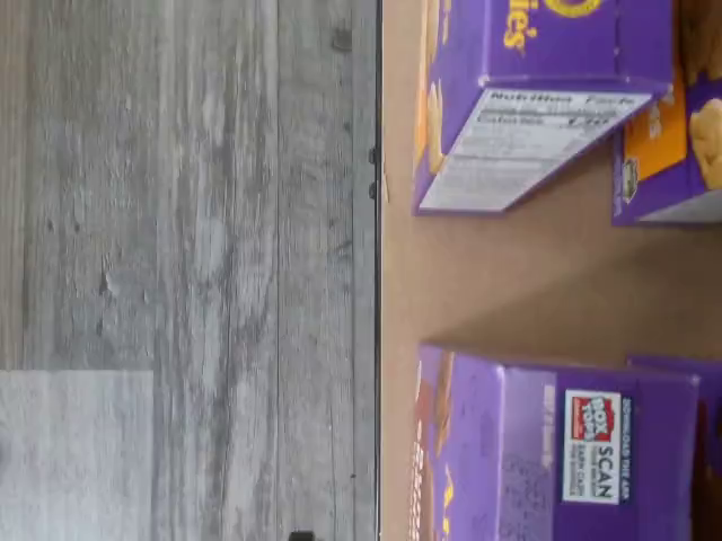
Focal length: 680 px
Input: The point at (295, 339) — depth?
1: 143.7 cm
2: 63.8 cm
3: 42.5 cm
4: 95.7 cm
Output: 3: 42.5 cm
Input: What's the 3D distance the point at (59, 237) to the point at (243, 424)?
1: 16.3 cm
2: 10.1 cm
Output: 1: 16.3 cm
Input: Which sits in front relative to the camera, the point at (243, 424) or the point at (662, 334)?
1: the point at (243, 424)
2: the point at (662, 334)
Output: 2: the point at (662, 334)
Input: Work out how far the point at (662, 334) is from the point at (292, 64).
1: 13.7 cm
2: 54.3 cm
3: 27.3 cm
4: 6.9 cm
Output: 3: 27.3 cm
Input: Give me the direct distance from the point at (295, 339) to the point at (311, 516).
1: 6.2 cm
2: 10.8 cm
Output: 2: 10.8 cm
